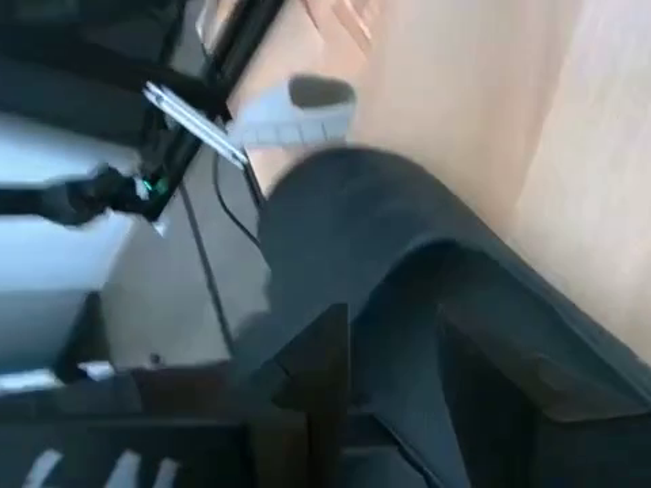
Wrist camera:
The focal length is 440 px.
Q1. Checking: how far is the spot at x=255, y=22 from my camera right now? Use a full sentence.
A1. Measured from the camera, the spot at x=255, y=22 is 564 millimetres away.

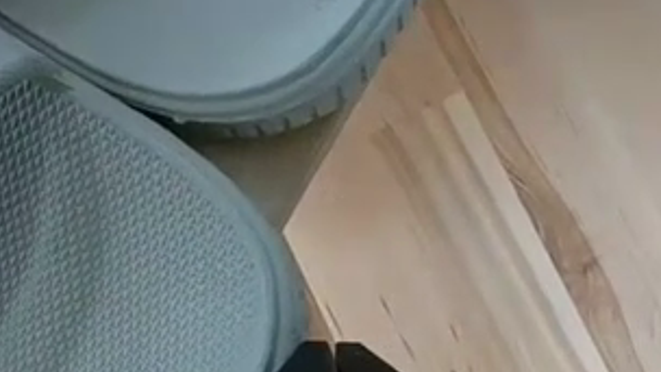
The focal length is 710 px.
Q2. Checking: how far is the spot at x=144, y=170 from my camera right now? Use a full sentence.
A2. Measured from the camera, the spot at x=144, y=170 is 99 millimetres away.

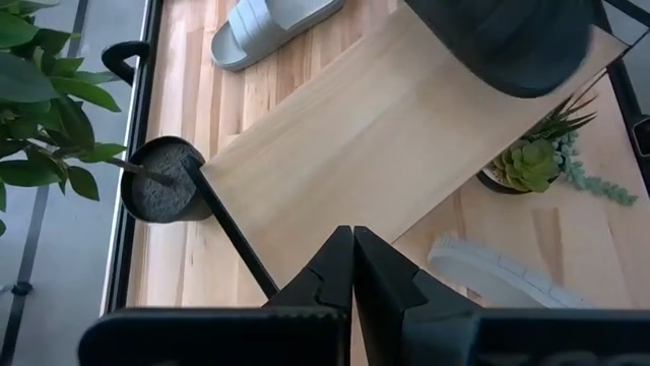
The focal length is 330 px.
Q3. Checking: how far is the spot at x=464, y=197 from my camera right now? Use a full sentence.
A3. Measured from the camera, the spot at x=464, y=197 is 447 millimetres away.

